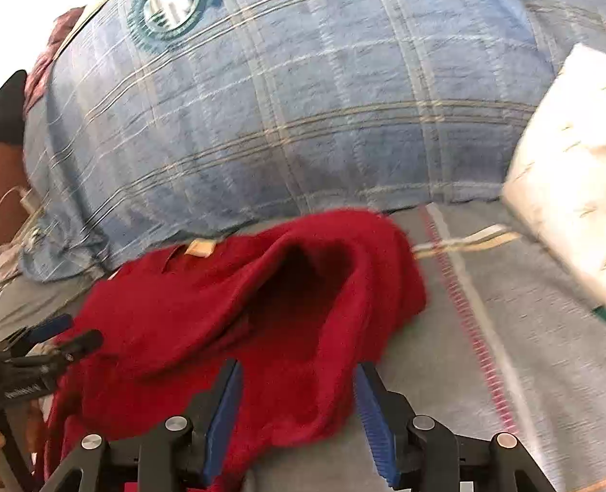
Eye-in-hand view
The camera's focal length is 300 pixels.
If I'm looking through this camera, how far away is the spot at column 89, row 182?
Answer:
0.408 m
Compare the depth of the spot at column 435, row 106 and the spot at column 73, row 135; which is closer to the camera?
Answer:
the spot at column 435, row 106
Is the gap between the camera and the spot at column 414, row 322 smaller than 0.089 m?
Answer:
nope
What's the depth of the spot at column 547, row 248 in this frame?
Answer:
0.166 m
How far from the camera would you say the spot at column 289, row 371 is?
Answer:
0.168 m
